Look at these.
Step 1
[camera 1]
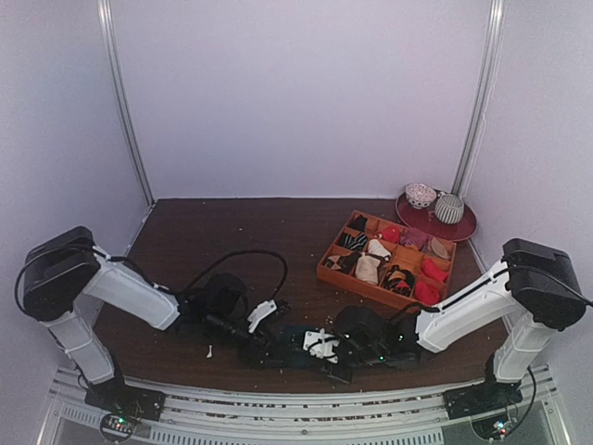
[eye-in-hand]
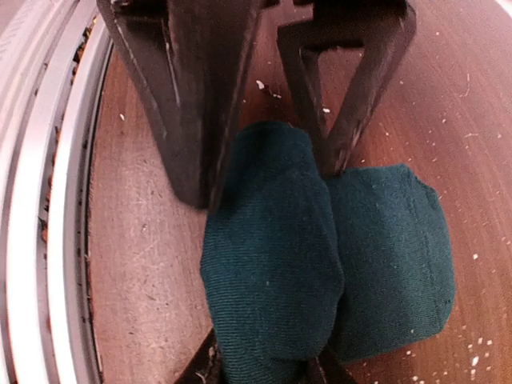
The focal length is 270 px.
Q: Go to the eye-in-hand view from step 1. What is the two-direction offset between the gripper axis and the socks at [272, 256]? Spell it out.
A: zero centimetres right, four centimetres up
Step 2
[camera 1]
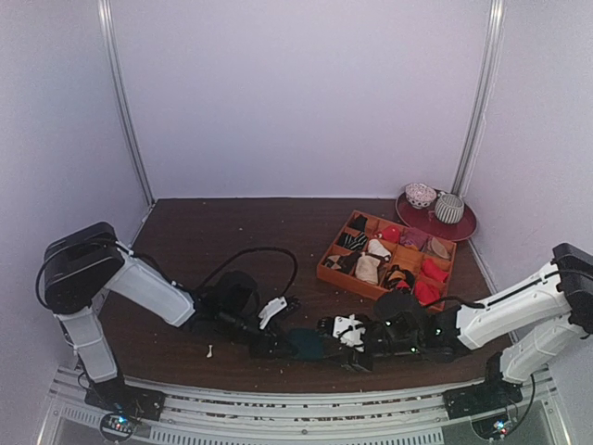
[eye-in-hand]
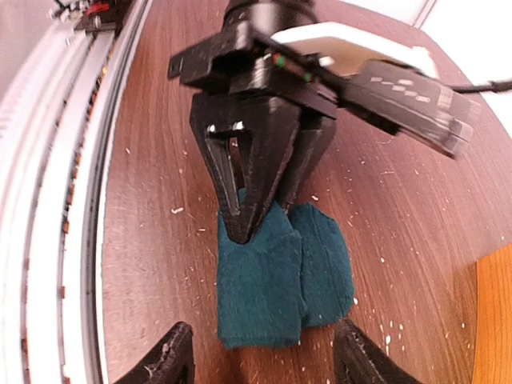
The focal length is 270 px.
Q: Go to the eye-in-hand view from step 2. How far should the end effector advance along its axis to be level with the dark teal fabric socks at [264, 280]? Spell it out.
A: four centimetres
